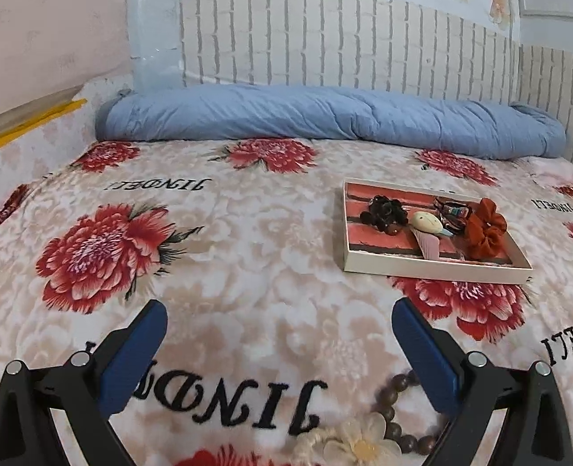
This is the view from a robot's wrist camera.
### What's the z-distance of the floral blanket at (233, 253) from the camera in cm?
38.5 cm.

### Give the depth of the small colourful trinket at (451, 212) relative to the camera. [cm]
47.8 cm.

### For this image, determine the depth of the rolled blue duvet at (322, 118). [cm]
81.2 cm.

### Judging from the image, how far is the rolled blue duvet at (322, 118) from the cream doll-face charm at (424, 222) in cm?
55.2 cm.

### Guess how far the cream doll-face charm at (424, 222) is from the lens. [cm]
39.6 cm.

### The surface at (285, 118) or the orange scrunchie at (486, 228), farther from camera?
The surface at (285, 118).

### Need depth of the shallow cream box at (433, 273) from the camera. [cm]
33.8 cm.

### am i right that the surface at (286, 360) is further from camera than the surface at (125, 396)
Yes.

